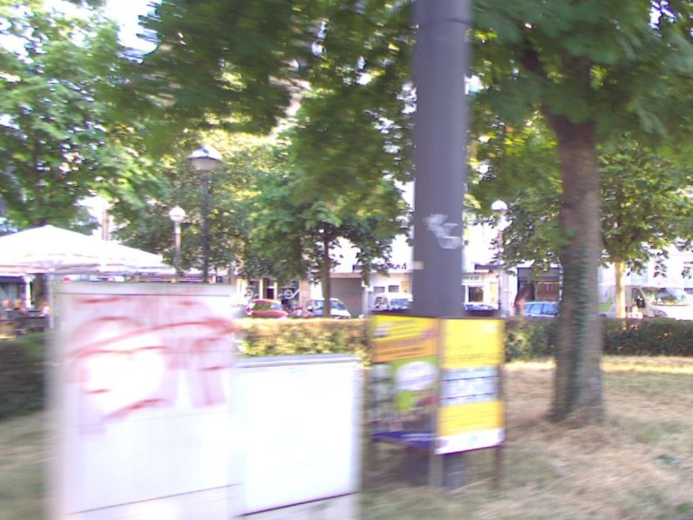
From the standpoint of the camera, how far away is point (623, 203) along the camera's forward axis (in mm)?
22214

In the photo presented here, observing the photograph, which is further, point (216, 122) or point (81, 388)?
point (216, 122)

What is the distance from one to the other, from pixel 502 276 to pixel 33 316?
11967 mm

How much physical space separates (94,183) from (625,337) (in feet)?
50.8

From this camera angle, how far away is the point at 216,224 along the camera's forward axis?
106 feet

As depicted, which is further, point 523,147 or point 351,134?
point 523,147

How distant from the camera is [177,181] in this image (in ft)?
106

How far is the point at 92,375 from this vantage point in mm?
3509

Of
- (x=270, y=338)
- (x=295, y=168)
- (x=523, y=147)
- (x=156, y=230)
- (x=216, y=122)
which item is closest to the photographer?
(x=216, y=122)

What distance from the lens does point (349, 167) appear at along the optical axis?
9.17m

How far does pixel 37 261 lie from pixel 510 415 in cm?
1616

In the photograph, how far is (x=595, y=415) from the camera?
685 centimetres

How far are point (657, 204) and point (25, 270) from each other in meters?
19.1

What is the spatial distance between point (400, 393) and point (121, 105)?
3110mm

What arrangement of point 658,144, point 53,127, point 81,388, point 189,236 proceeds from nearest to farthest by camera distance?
point 81,388 → point 658,144 → point 53,127 → point 189,236

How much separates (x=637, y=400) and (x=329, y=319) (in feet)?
18.1

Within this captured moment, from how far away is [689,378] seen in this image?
35.4 feet

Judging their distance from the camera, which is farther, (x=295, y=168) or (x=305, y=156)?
(x=295, y=168)

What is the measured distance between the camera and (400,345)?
5232 mm

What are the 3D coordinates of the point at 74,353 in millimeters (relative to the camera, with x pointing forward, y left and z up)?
(3514, 1231, -411)

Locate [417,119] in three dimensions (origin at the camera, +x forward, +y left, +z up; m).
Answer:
(5.37, -0.51, 0.95)

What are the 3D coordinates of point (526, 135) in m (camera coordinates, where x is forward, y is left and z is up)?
(10.56, -2.50, 1.66)

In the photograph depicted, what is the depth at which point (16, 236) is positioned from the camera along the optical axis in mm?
19660
